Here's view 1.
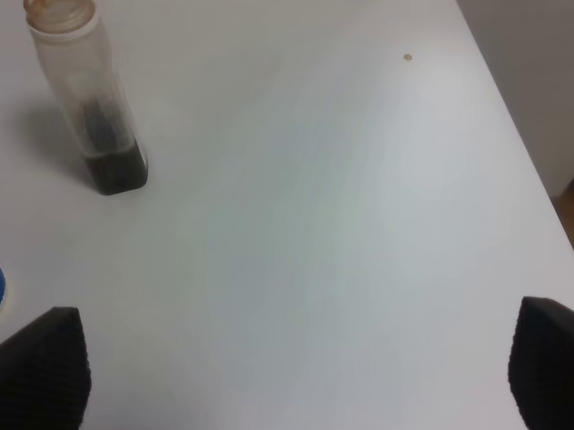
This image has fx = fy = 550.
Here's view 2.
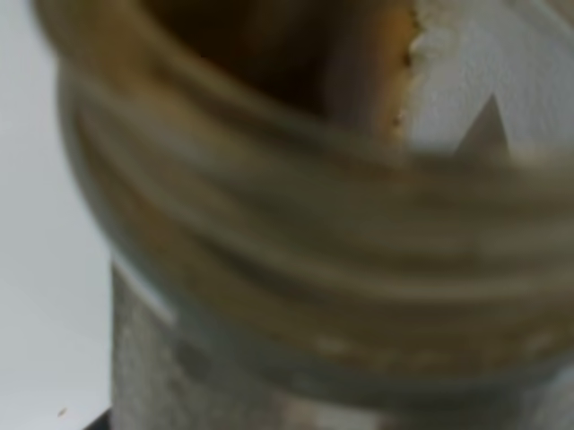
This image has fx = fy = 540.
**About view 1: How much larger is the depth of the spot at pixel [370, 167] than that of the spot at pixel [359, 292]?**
6.6cm

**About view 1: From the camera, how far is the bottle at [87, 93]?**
34.3cm

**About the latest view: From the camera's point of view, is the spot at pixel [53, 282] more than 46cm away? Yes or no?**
No

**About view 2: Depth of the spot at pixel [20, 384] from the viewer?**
29.2cm

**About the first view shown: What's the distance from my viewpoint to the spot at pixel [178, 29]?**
54.8cm

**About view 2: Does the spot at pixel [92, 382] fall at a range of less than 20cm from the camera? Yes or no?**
No

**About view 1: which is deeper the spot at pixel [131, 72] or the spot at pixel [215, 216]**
The spot at pixel [131, 72]

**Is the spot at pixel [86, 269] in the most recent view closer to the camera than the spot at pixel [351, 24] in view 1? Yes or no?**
Yes

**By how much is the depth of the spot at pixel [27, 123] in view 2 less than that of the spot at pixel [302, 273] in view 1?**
18.5cm

